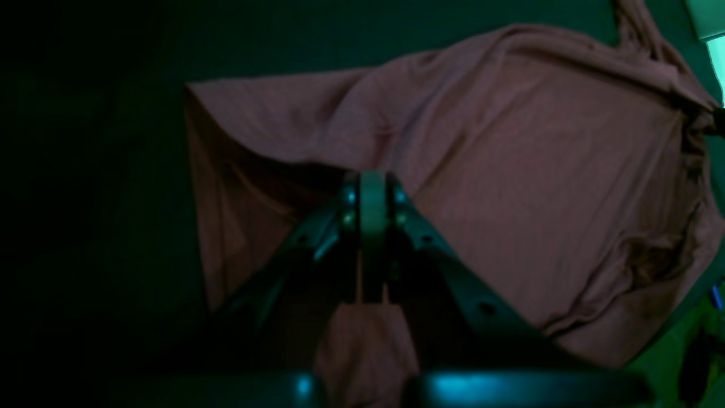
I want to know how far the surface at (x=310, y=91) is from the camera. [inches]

7.8 in, roughly.

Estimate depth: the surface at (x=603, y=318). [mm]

The camera is 290 mm from the surface at (x=603, y=318).

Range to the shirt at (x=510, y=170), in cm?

27.1 cm.

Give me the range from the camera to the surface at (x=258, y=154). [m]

The depth is 0.180 m.

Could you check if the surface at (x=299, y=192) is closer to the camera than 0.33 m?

Yes.

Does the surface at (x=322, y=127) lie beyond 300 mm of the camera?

No.

